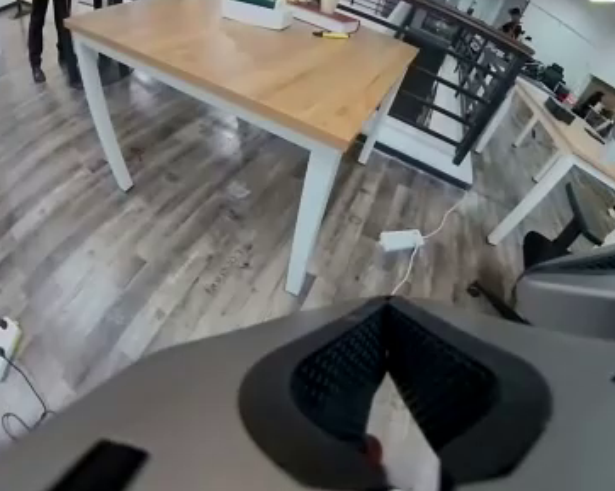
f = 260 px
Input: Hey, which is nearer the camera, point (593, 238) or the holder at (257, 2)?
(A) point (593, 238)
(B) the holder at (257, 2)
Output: (A)
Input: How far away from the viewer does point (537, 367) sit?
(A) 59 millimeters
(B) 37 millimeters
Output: (B)
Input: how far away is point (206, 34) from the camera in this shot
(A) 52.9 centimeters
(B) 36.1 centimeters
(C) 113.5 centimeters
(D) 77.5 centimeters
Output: (A)
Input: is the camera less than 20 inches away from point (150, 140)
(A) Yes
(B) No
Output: (B)
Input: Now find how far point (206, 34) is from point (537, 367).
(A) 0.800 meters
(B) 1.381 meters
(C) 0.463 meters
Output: (A)
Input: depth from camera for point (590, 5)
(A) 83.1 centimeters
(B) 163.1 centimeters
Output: (B)
